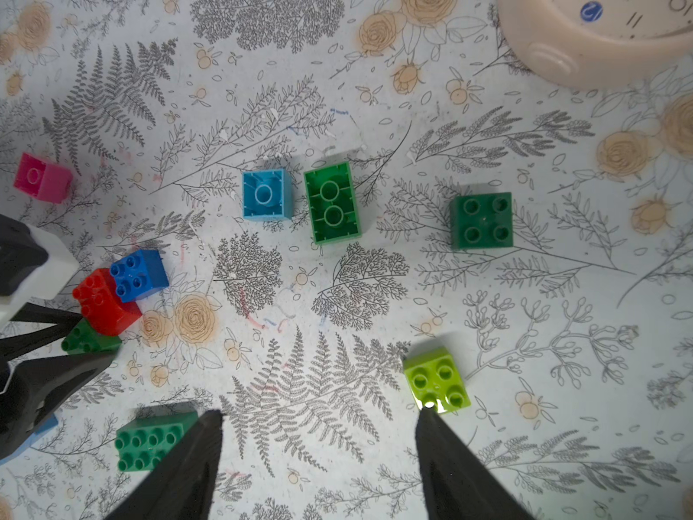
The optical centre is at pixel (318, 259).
Assuming camera axes x right, y down, z forward, what's the position vector of the clock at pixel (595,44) with respect to the gripper fingertips, in m?
Answer: [0.146, -0.157, 0.059]
